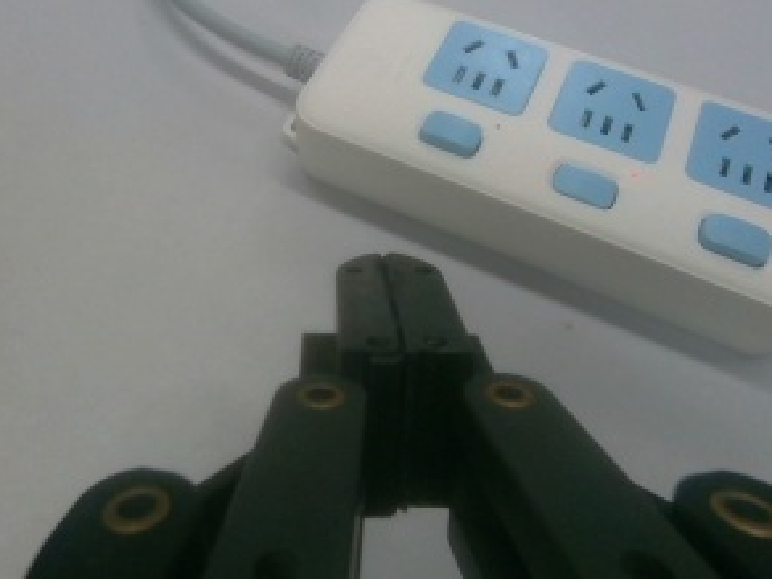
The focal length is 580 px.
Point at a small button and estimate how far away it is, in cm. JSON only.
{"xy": [731, 239], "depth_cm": 15.5}
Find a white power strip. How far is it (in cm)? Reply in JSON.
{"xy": [672, 196], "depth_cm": 16.4}
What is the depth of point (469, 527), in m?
0.072
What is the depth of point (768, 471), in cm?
15.8
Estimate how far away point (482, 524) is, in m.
0.068
